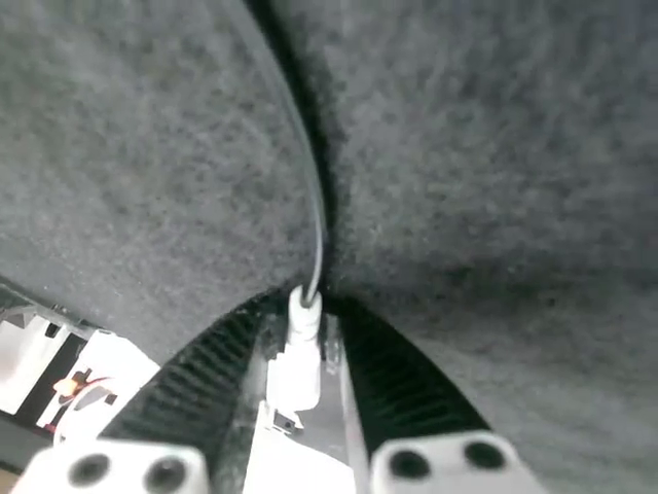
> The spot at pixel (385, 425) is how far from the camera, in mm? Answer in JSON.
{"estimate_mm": 85}
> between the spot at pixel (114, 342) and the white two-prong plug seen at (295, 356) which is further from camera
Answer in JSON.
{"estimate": "spot at pixel (114, 342)"}
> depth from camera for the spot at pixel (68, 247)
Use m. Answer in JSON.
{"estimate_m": 0.157}
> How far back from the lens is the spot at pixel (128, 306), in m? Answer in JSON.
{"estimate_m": 0.191}
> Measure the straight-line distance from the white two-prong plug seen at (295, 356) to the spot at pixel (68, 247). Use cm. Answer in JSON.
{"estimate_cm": 8.8}
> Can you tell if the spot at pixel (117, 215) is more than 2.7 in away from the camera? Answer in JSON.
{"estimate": true}
